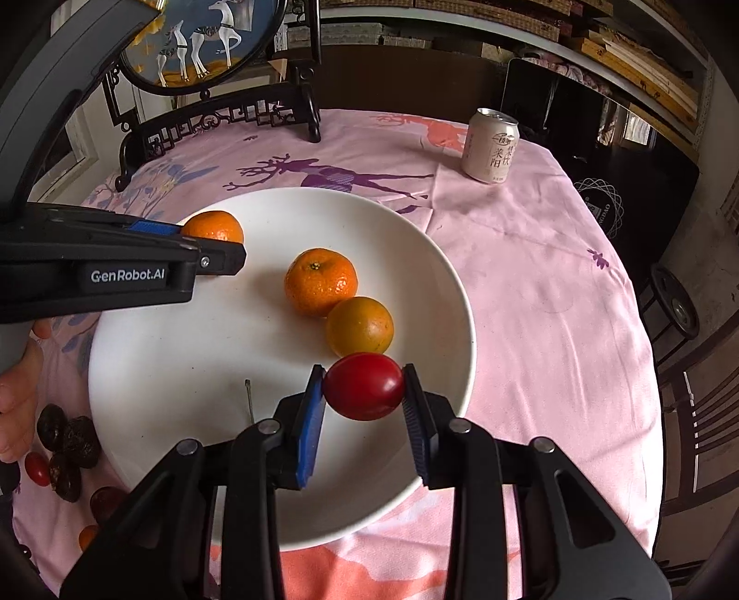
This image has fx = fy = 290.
depth check: the red tomato at (362, 385) beyond the cherry stem at (249, 399)?
no

depth check: pixel (606, 234) beyond pixel (455, 242)?
yes

depth check: pixel (397, 106) beyond pixel (411, 153)?
yes

depth check: pixel (437, 210) beyond pixel (224, 479)?
yes

how far is the red tomato at (362, 385) from pixel (397, 106) in real life
(Unit: inches) Spell it out.
forty-three inches

